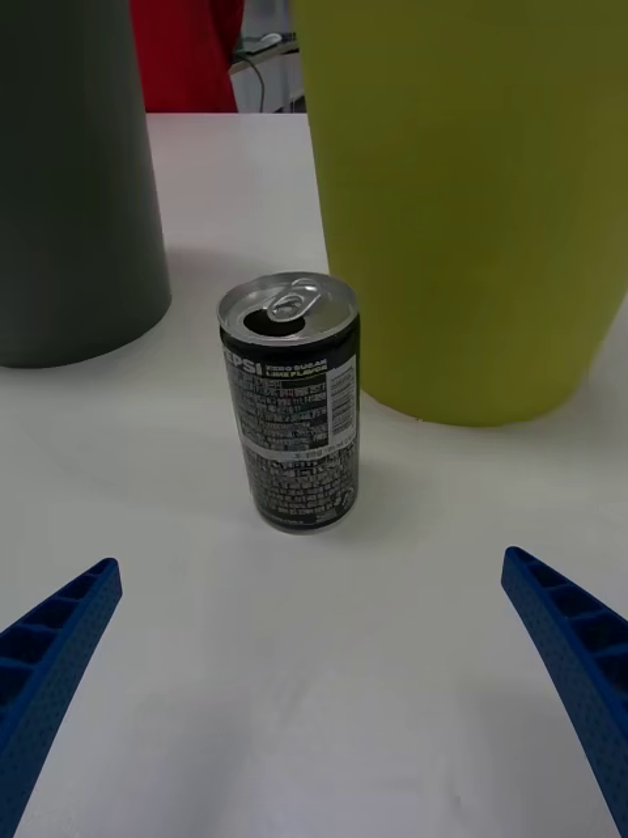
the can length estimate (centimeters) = 11.0
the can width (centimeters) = 4.8
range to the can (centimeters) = 18.2
